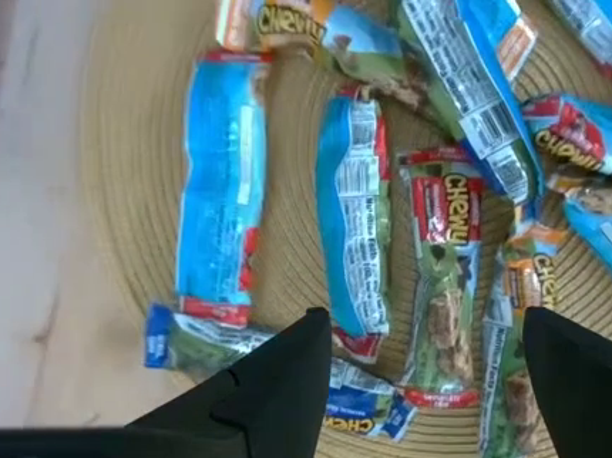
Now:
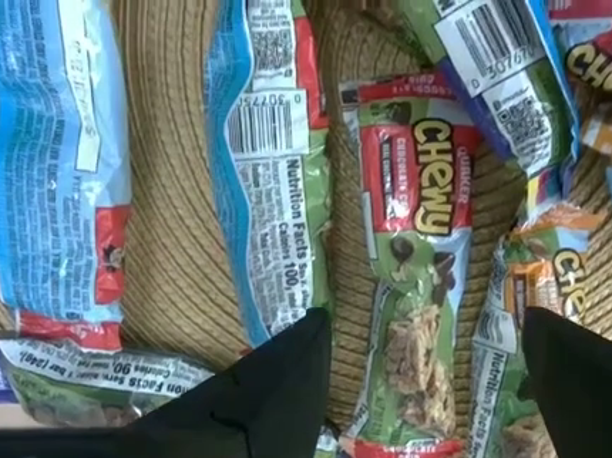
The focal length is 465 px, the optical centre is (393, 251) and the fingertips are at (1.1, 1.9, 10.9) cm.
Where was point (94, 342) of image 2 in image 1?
[230, 319]
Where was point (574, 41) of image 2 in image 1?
[538, 128]
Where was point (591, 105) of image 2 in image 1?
[553, 166]
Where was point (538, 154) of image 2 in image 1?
[520, 191]
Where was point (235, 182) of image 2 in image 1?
[337, 211]
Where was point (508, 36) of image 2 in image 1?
[500, 126]
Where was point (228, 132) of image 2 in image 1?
[334, 181]
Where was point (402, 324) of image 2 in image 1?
[440, 299]
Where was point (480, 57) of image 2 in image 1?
[484, 138]
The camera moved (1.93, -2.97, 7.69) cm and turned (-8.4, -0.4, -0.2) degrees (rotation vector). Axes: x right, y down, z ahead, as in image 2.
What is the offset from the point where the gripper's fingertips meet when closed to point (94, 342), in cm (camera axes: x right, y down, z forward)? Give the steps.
Same point in image 1: (230, 319)
Lens distortion: small
With the camera's turn undone = (230, 319) rotated by (8.4, 0.4, 0.2) degrees = (235, 250)
Disparity in x = 235 − 94 = 141 px
Pixels from centre = 235 − 393 = -158 px
Depth = (focal length × move right − pixels from centre × move ahead) ÷ disparity = (465 × 1.93 − (-158) × 7.69) ÷ 141 = (897.45 − (-1215.02)) ÷ 141 = 2112.47 ÷ 141 = 15.0 cm
Right of the camera ≈ -9.8 cm
Down from the camera ≈ 3.0 cm
Offset = (right, down, depth) − fingertips = (-9.8, 3.0, 15.0) − (1.1, 1.9, 10.9) = (-10.9, 1.1, 4.1) cm
Would closing now pinch that exact spot? no
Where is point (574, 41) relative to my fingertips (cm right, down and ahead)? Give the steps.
Same point in image 1: (538, 128)
Lens distortion: small
With the camera's turn undone = (538, 128) rotated by (8.4, 0.4, 0.2) degrees = (550, 52)
Disparity in x = 550 − 574 = -24 px
Pixels from centre = 550 − 393 = 157 px
Depth = (focal length × move right − pixels from centre × move ahead) ÷ disparity = (465 × 1.93 − 157 × 7.69) ÷ (-24) = (897.45 − 1207.33) ÷ (-24) = -309.88 ÷ (-24) = 12.9 cm
Right of the camera = (x − centre x) × depth ÷ focal length = (574 − 393) × 12.9 ÷ 465 = 5.0 cm
Down from the camera = (y − centre y) × depth ÷ focal length = (41 − 251) × 12.9 ÷ 465 = -5.8 cm
Offset = (right, down, depth) − fingertips = (5.0, -5.8, 12.9) − (1.1, 1.9, 10.9) = (3.9, -7.7, 2.0) cm
Would closing now pinch that exact spot? no
